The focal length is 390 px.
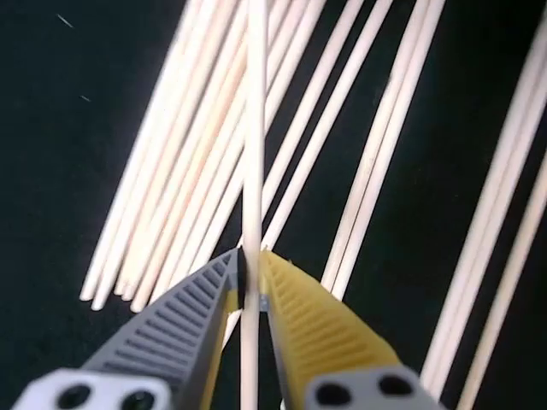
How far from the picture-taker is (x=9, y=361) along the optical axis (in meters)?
0.183

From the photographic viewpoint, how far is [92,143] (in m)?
0.161

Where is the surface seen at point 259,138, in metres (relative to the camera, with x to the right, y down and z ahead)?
(-0.004, -0.022, 0.129)

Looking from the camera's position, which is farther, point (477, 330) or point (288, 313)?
point (477, 330)

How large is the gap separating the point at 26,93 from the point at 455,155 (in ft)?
0.582

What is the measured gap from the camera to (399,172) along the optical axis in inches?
6.39

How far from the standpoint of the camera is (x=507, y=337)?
0.581 feet

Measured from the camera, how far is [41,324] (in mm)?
179

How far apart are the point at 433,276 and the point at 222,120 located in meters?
0.114

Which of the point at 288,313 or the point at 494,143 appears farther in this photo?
the point at 494,143

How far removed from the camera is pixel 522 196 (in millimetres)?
164

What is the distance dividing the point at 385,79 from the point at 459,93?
0.100ft

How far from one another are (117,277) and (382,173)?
12.4 centimetres

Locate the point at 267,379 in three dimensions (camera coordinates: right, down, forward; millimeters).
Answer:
(-2, 82, 182)

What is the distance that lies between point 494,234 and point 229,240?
11.4cm

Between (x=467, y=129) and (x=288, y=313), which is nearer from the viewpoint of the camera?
(x=288, y=313)

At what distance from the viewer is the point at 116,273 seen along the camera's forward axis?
17.2 cm

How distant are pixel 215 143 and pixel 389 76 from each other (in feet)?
0.245

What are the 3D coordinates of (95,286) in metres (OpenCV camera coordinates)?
(-0.079, 0.037, 0.173)

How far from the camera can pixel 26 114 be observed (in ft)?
0.521

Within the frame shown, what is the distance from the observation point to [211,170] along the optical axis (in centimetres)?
16.2
